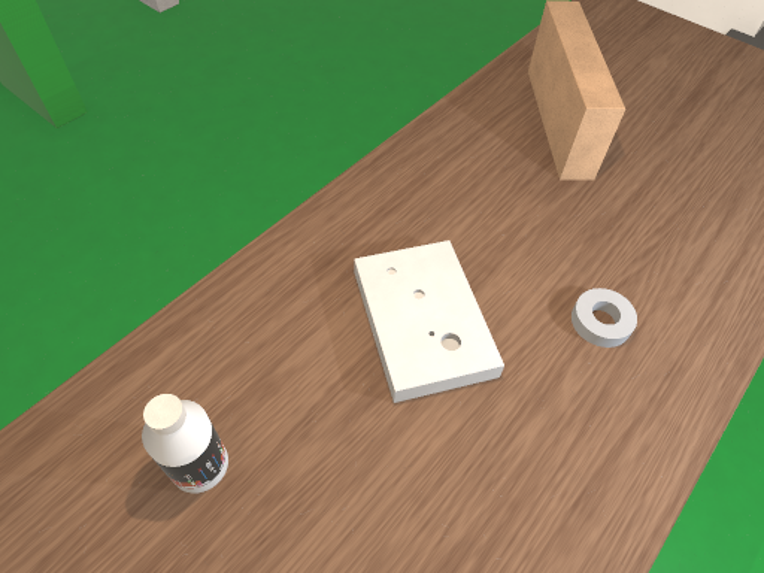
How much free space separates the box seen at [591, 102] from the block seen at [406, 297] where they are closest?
22 centimeters

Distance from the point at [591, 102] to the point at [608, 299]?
25 centimeters

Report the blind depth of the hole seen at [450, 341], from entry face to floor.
1 centimeter

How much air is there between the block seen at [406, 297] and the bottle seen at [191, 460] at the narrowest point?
17 centimeters

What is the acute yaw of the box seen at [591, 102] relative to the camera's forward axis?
4°

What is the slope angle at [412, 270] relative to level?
0°

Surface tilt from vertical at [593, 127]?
0°

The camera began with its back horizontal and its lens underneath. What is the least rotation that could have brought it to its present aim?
36°

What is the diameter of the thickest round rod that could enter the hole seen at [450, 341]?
2 centimeters

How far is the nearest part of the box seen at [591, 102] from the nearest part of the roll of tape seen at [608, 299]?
20 centimeters

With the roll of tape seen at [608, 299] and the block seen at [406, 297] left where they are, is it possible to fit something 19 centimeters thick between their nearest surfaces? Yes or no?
no

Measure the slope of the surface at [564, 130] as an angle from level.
90°

